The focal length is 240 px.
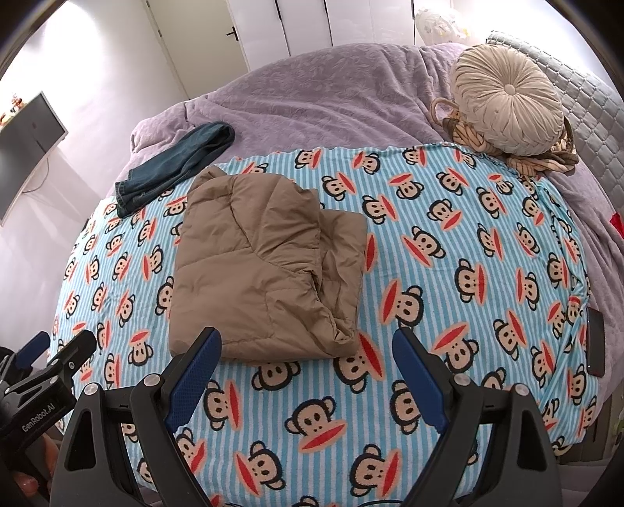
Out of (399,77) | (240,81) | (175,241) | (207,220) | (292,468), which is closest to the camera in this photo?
(292,468)

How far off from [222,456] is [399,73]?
1.114 m

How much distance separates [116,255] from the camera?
1.649 ft

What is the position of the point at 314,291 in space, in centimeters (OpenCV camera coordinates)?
(1.2, 3.2, 29.2)

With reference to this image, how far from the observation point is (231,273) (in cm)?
29.7

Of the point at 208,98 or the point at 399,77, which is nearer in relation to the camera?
the point at 399,77

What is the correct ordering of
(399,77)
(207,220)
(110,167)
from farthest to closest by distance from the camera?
(110,167) → (399,77) → (207,220)

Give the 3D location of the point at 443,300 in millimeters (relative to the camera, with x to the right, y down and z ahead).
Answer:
(224, 58, 339)

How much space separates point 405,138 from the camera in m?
0.569

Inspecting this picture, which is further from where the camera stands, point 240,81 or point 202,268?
point 240,81

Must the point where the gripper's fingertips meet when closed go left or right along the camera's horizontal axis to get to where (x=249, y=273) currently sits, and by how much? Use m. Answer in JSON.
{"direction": "left", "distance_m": 0.070}

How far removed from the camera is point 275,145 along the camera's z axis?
62.4 centimetres

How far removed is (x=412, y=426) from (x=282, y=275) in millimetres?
279

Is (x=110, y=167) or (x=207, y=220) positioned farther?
(x=110, y=167)

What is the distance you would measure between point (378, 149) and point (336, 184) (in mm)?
176

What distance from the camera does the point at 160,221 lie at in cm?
52.8

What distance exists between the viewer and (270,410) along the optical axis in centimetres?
29.7

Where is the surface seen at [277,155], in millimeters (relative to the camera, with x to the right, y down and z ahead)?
(-75, -292, 589)

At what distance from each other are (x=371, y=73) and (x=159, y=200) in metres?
0.806

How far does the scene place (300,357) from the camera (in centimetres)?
26.0

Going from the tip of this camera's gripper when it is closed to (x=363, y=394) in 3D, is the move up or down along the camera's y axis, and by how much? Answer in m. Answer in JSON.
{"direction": "down", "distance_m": 0.145}

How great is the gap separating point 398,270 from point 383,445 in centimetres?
27.8

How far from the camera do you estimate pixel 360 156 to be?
54.7 centimetres

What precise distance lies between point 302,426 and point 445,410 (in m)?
0.285

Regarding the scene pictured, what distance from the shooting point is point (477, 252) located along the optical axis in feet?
1.204

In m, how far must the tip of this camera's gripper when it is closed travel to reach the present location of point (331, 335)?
0.134

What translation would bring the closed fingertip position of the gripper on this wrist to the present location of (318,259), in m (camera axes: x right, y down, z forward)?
(0.017, -0.045, 0.194)
